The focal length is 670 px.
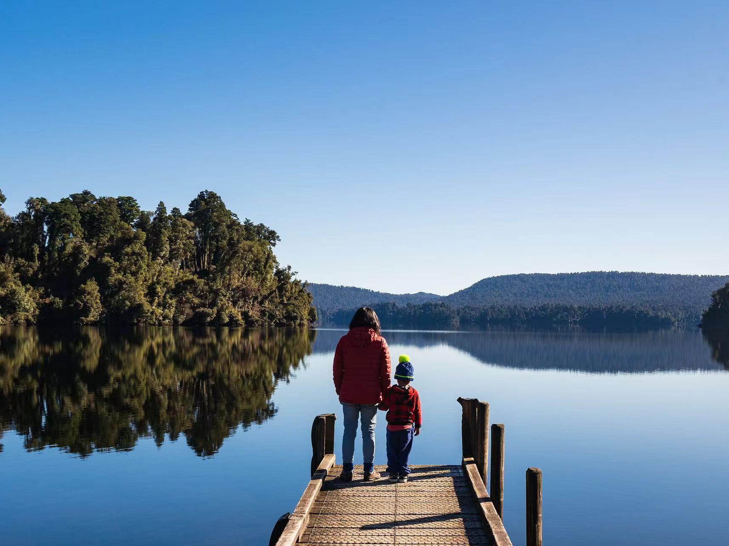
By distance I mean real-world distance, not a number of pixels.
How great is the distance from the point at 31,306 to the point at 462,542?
82464mm

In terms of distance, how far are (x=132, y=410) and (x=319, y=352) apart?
35498 millimetres

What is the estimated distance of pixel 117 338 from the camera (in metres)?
58.7

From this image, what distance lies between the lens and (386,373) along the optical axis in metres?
10.5

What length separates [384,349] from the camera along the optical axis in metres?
10.4

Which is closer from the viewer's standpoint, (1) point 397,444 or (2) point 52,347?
(1) point 397,444

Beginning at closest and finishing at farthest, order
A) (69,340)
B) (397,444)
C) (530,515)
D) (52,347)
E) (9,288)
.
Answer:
(530,515), (397,444), (52,347), (69,340), (9,288)

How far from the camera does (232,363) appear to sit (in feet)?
130

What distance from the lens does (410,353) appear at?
62.9 meters

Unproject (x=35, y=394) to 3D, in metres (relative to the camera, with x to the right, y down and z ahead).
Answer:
(-11.83, 4.40, 24.89)

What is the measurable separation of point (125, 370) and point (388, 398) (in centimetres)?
2580

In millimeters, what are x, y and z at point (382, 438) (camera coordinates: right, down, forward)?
(550, 4841, 19506)

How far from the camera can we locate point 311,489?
10.3 m

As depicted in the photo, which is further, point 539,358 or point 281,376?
point 539,358

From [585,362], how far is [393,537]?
176ft

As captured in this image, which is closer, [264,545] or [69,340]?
[264,545]

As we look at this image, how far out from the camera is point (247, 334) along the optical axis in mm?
77487

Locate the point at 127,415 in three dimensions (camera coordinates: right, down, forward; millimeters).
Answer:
(-7531, 4554, 21859)

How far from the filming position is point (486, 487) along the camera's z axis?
12.5m

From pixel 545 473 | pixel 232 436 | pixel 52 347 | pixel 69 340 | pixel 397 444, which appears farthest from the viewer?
pixel 69 340

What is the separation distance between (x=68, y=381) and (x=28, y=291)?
6040 cm

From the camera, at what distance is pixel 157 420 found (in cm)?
2122

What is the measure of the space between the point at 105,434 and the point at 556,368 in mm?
39599
